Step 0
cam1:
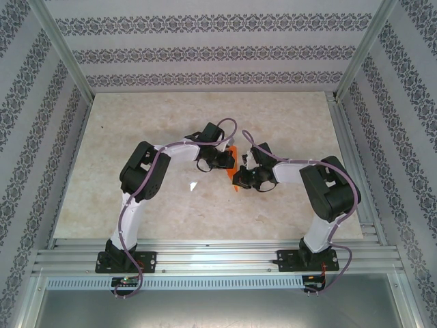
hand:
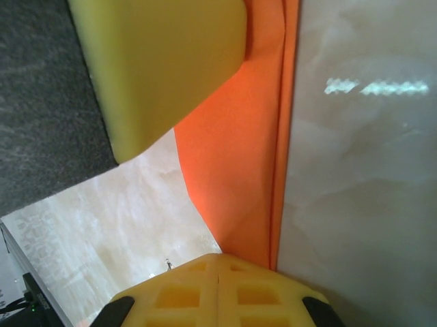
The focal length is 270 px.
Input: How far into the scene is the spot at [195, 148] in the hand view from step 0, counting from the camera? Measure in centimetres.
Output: I'd say 8.7 cm.
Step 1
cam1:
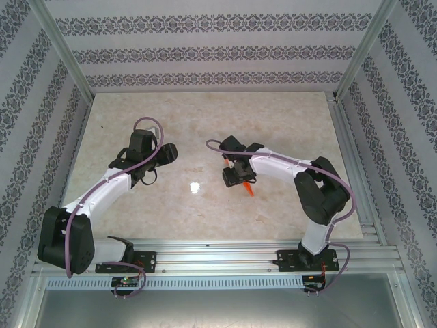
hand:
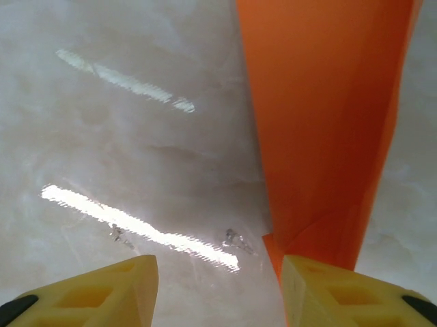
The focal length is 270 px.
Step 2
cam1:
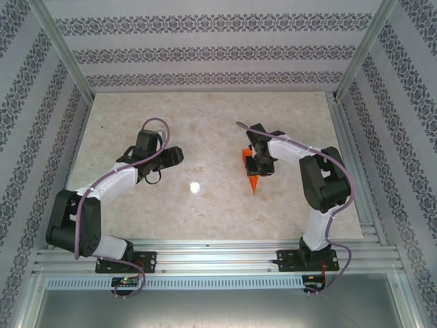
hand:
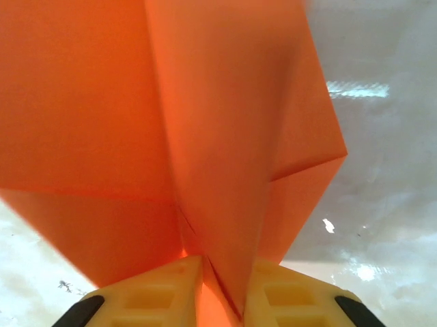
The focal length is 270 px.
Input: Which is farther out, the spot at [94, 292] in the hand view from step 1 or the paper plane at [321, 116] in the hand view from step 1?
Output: That would be the paper plane at [321, 116] in the hand view from step 1.
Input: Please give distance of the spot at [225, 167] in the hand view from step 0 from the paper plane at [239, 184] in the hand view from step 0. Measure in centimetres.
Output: My estimate is 0.7 cm.
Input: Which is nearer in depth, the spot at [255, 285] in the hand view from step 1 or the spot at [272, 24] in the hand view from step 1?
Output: The spot at [272, 24] in the hand view from step 1 is the nearer one.
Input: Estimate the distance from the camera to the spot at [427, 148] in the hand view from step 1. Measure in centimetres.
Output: Approximately 11.0 cm.
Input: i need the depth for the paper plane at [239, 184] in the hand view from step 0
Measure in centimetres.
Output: It's about 7.9 cm away.
